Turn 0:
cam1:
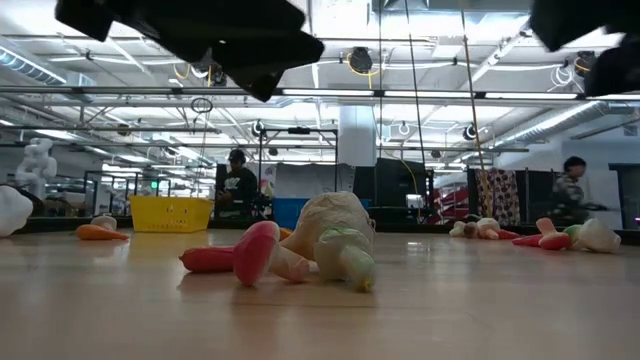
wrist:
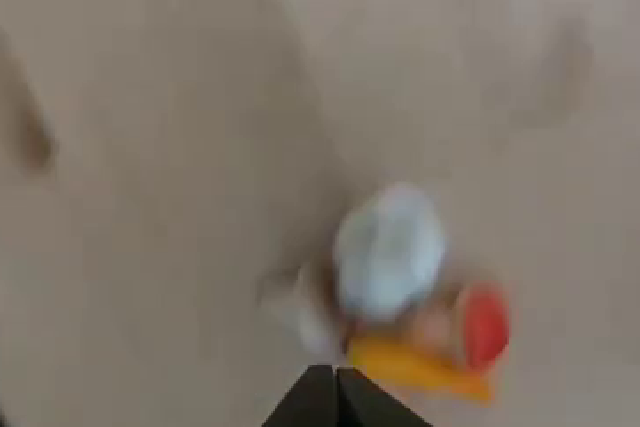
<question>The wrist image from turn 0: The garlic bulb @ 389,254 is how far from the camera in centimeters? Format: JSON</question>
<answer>{"estimate_cm": 16.4}</answer>
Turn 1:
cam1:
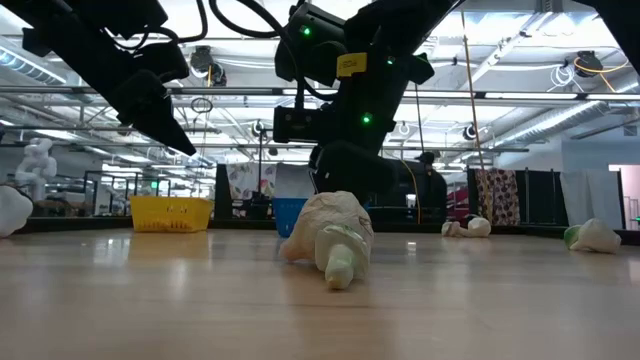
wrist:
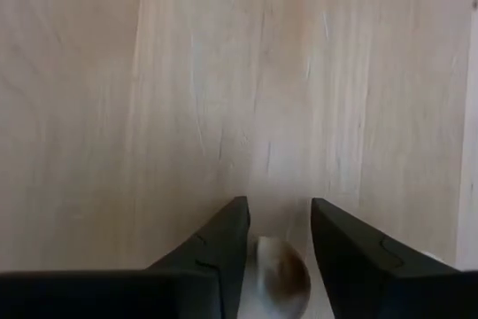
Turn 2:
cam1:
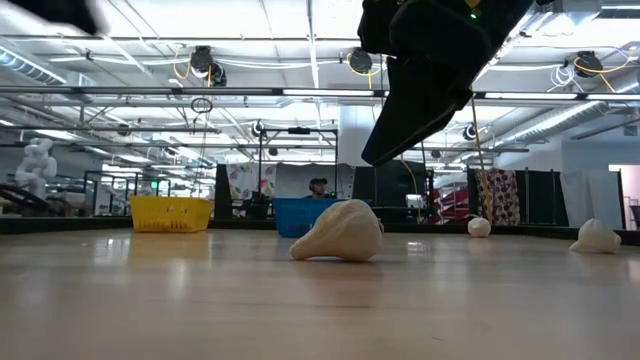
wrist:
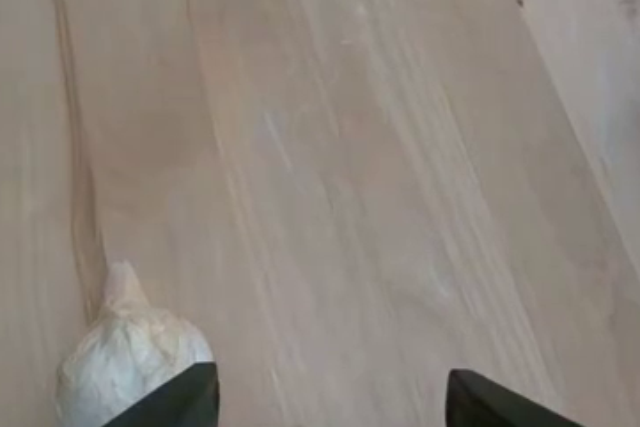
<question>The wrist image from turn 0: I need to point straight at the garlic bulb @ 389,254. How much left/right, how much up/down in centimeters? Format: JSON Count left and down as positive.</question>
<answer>{"left_cm": -1.9, "down_cm": -0.8}</answer>
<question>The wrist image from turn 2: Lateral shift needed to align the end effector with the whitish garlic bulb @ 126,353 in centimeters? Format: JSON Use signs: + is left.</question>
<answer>{"left_cm": 5.0}</answer>
